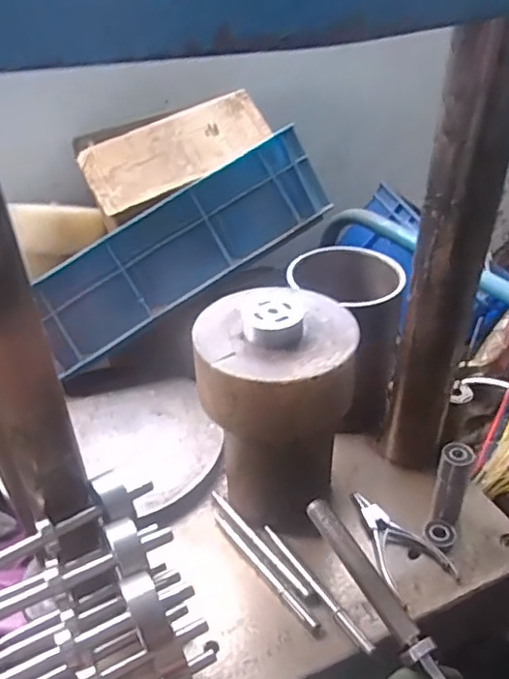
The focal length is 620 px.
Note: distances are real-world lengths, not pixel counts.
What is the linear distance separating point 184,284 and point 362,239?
347 mm

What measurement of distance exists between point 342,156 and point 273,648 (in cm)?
96.9

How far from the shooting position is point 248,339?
544 mm

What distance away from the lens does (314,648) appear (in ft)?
1.720

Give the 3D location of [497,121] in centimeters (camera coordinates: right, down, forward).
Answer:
(18.8, -16.5, 49.4)

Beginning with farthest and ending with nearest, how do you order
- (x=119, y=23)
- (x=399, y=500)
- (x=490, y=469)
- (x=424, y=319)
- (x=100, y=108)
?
(x=100, y=108) > (x=490, y=469) > (x=399, y=500) > (x=424, y=319) > (x=119, y=23)

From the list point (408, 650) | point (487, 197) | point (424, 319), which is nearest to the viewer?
point (408, 650)

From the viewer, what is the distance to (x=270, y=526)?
62.3 cm

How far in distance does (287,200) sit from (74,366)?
0.340 metres

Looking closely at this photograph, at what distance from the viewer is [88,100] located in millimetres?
961

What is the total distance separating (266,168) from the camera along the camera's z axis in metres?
0.798

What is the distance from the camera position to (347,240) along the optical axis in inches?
40.12

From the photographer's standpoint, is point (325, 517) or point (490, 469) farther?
point (490, 469)

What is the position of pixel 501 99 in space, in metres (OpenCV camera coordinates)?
(0.186, -0.178, 0.485)

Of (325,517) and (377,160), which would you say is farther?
(377,160)

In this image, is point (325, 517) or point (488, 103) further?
point (325, 517)

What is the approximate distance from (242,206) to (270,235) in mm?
50

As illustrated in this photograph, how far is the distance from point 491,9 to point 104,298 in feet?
1.748

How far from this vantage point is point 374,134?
1201 millimetres

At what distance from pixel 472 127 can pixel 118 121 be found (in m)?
0.635

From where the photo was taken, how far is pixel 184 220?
31.01 inches

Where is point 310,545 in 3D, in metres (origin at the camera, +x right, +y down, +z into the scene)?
(0.057, 0.211, 0.611)

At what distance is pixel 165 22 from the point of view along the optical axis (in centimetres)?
30.2
